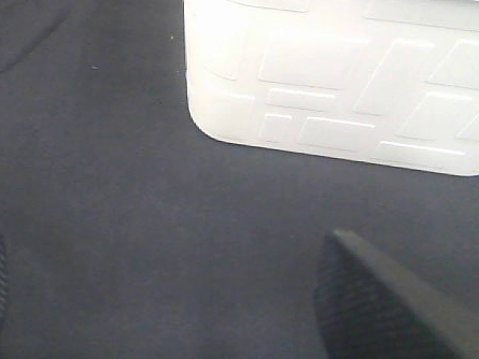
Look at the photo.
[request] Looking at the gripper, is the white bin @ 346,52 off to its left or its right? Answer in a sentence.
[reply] In the photo, the white bin @ 346,52 is found to the right of the gripper.
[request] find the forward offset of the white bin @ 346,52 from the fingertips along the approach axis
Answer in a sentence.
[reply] Along the tool axis, the white bin @ 346,52 sits beyond the tool tip by 158 millimeters.
